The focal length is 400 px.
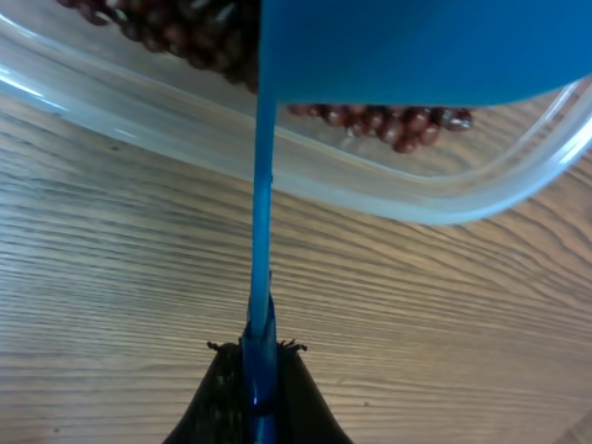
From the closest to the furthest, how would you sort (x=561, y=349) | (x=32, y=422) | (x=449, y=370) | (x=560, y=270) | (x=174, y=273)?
1. (x=174, y=273)
2. (x=32, y=422)
3. (x=560, y=270)
4. (x=449, y=370)
5. (x=561, y=349)

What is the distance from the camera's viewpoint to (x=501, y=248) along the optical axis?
241 mm

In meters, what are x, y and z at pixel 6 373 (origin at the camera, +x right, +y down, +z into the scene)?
(-0.136, 0.071, 0.178)

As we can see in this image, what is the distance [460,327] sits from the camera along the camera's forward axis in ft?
0.902

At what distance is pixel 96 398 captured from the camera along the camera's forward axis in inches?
8.09

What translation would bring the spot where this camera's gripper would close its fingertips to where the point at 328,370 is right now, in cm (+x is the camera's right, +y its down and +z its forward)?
(2.7, 6.0, 16.1)

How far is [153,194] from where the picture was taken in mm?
153

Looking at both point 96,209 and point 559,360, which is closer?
point 96,209

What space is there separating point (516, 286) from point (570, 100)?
12.4 cm

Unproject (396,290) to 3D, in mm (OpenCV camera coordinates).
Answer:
(57, 39, 233)

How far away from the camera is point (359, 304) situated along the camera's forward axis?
22.9 centimetres

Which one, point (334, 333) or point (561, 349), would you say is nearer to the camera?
point (334, 333)

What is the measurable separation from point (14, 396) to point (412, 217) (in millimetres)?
217

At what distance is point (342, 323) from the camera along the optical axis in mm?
234

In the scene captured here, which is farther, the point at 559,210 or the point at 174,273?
the point at 559,210

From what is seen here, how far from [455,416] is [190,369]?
0.251 metres

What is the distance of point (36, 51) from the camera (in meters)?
0.116

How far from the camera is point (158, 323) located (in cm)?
19.1

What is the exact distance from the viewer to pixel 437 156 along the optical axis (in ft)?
0.616

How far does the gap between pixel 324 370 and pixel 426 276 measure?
87mm

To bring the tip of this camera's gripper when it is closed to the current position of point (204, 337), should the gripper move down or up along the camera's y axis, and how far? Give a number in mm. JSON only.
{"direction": "down", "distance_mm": 25}

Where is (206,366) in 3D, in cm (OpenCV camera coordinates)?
(-5.0, 8.0, 21.8)

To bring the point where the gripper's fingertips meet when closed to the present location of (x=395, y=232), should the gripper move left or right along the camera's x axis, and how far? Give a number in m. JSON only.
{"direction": "right", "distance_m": 0.056}

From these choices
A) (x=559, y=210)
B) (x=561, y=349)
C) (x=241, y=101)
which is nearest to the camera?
(x=241, y=101)

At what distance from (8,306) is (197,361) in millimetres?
96

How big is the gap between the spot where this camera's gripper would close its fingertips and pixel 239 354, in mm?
17

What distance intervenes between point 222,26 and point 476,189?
0.534 feet
